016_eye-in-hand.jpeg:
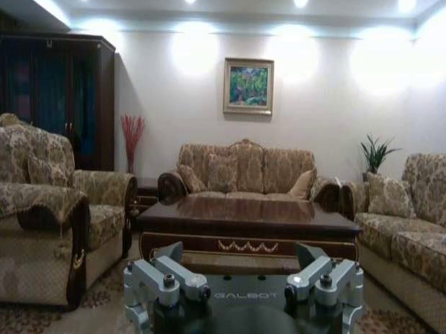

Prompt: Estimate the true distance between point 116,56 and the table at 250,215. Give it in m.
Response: 3.11 m

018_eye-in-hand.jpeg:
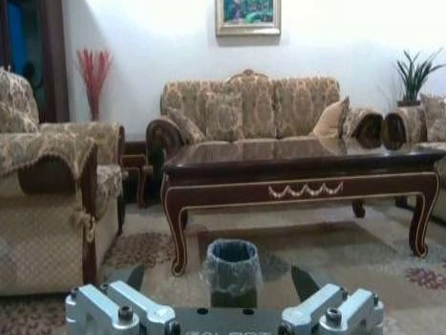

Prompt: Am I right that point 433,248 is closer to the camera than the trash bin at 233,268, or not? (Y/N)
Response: N

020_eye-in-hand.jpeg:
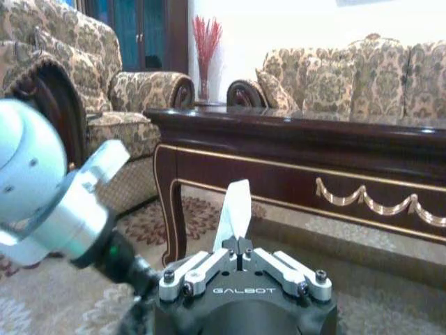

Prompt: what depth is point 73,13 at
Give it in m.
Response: 1.49 m

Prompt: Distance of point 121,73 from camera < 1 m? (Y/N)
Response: N

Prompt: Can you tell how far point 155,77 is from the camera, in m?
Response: 1.59 m

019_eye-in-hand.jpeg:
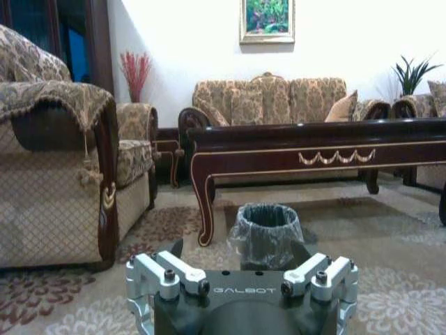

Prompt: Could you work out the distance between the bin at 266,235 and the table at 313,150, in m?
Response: 0.67 m

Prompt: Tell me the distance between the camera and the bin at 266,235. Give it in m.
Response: 0.73 m

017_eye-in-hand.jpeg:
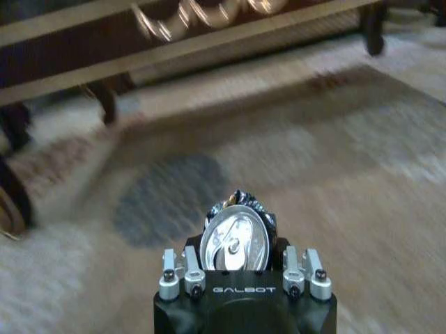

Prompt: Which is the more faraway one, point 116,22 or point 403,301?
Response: Point 116,22

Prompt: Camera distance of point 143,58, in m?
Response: 0.51 m

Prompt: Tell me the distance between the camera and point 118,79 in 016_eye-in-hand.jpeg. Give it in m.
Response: 3.74 m

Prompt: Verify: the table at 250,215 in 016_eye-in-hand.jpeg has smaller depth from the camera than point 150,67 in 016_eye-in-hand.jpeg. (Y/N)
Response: Y

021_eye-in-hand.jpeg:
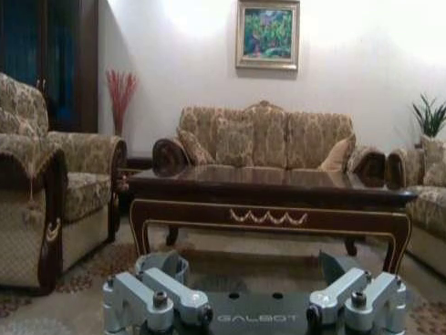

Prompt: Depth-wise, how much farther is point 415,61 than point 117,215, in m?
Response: 0.89 m

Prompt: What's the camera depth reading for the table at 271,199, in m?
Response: 1.69 m

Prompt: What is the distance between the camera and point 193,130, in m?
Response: 3.40 m

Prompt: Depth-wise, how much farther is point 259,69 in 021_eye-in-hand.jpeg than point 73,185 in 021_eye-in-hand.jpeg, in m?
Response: 1.75 m

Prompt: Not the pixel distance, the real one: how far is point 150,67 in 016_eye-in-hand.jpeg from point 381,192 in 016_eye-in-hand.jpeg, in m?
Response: 3.36 m

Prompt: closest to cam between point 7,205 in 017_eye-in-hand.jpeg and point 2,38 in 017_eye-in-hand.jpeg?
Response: Point 2,38 in 017_eye-in-hand.jpeg

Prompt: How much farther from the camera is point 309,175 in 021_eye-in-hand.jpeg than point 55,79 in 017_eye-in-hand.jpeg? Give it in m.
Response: 1.60 m

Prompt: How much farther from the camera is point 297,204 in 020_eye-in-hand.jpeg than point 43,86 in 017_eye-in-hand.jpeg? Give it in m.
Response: 0.14 m

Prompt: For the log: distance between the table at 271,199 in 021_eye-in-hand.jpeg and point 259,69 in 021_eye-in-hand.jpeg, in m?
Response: 2.18 m

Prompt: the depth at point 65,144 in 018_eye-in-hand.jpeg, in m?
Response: 1.33 m

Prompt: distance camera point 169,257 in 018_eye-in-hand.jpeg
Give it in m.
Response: 2.00 m

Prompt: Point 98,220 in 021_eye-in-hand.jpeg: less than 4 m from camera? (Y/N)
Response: Y

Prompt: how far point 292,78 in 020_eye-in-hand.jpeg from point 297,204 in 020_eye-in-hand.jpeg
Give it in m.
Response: 1.75 m

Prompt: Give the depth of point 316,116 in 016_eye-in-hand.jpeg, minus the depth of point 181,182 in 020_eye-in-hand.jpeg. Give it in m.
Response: 2.75 m

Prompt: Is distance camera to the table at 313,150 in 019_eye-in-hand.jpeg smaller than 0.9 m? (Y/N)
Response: N

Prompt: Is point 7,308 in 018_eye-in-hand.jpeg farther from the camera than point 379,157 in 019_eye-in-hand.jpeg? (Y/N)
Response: Y

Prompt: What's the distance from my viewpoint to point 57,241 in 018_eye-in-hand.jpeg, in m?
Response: 1.48 m

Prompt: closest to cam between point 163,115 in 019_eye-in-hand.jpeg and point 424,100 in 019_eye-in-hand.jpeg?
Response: Point 424,100 in 019_eye-in-hand.jpeg

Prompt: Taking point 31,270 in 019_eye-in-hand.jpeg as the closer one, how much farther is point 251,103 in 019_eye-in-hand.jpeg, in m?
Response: 1.65 m

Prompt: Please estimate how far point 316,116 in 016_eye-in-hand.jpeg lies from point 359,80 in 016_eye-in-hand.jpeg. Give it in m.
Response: 0.75 m

